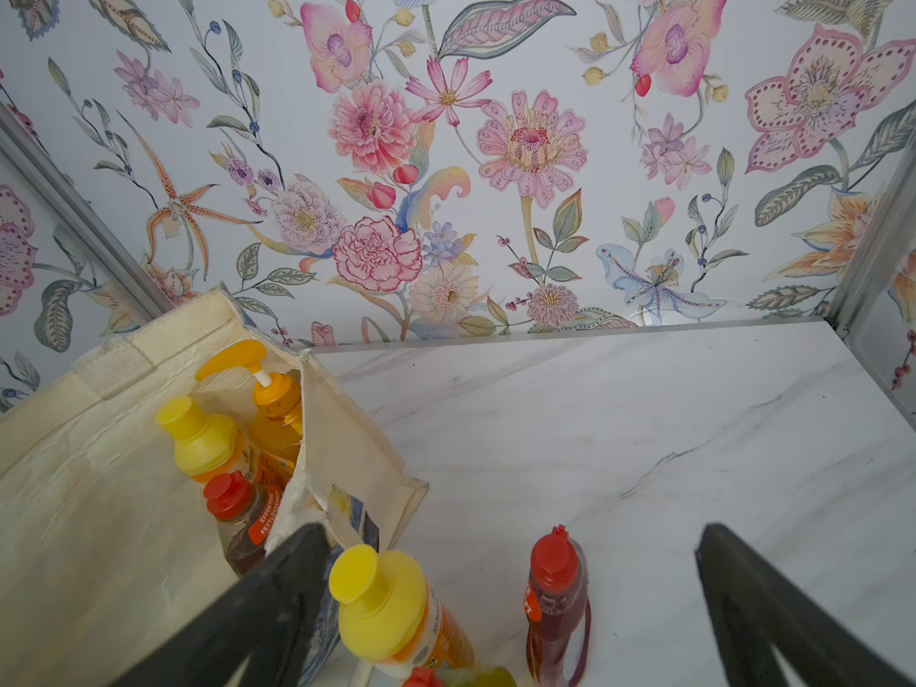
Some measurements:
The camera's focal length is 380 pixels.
**Question:** What lateral and vertical jog brings the TCP onto the line toward the yellow-capped bottle at (399, 628)?
[A] right: 6.6 cm, up: 15.6 cm
[B] left: 6.6 cm, down: 15.6 cm
[C] right: 6.6 cm, down: 15.6 cm
[D] left: 6.6 cm, up: 15.6 cm
**Answer:** B

**Question:** The dark-red bottle at (555, 604): nearer than 26 cm to the end effector's fingertips?
[A] Yes
[B] No
**Answer:** A

**Question:** How far apart are the fingertips and the red cap at (555, 564)?
[A] 16.3 cm
[B] 9.7 cm
**Answer:** A

**Question:** Tell me how much farther the gripper must advance to line up with the yellow-capped bottle at (399, 628).
[A] 1.8 cm
[B] 4.2 cm
[C] 6.4 cm
[D] 2.8 cm
**Answer:** C

